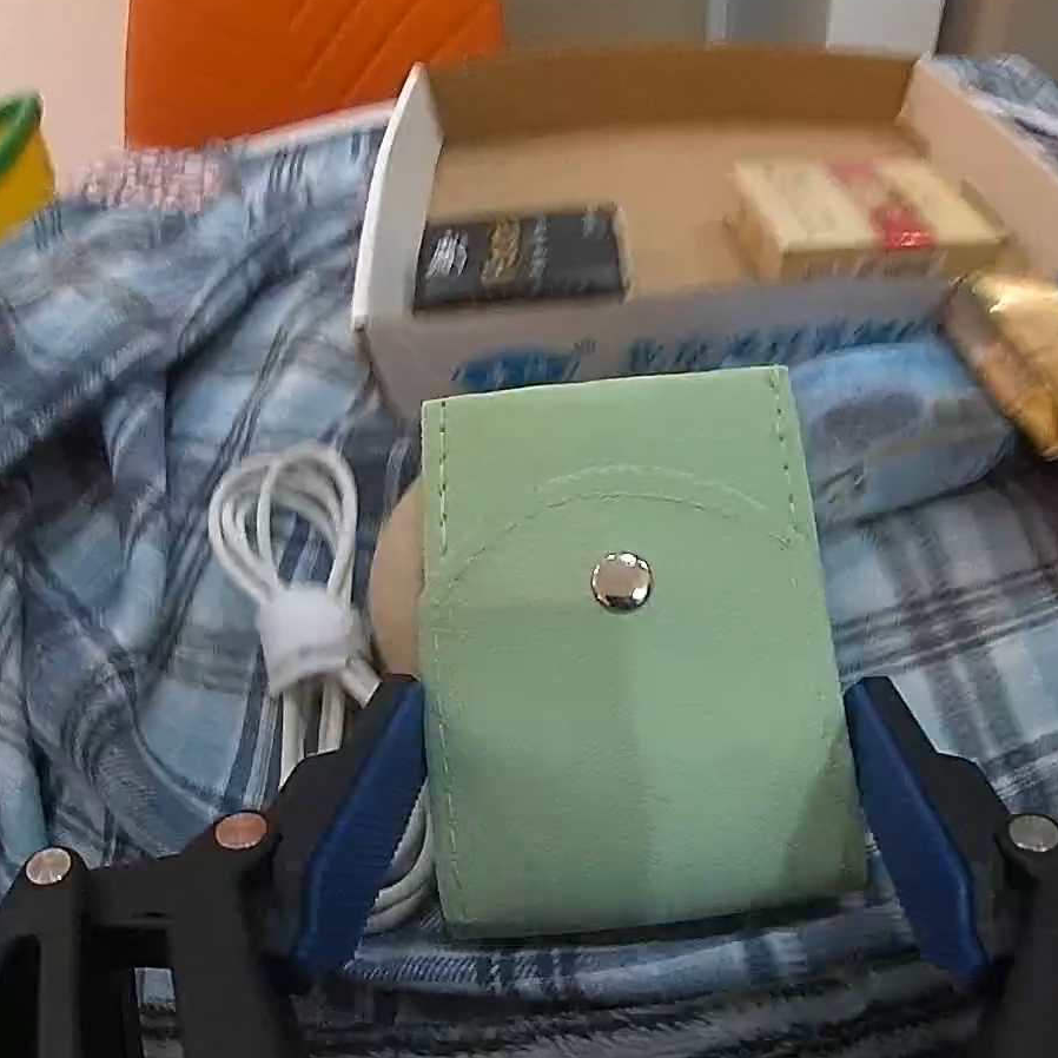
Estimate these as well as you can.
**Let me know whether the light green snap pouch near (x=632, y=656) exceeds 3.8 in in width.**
No.

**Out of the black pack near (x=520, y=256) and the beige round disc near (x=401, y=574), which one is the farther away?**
The black pack.

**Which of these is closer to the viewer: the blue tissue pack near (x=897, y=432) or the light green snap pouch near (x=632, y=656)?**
The light green snap pouch.

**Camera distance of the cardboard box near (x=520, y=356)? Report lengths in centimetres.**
Approx. 17.9 cm.

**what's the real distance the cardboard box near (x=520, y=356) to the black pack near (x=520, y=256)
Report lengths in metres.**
Approx. 0.046 m.

